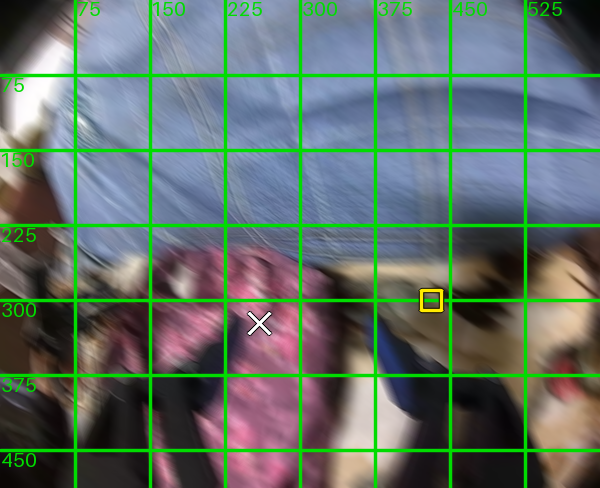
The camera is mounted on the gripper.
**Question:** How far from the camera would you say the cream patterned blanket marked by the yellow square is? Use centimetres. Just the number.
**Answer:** 14.8

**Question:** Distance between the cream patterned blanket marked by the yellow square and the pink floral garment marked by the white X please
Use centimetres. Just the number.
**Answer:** 14.6

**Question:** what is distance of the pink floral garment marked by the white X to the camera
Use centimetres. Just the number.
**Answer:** 20.0

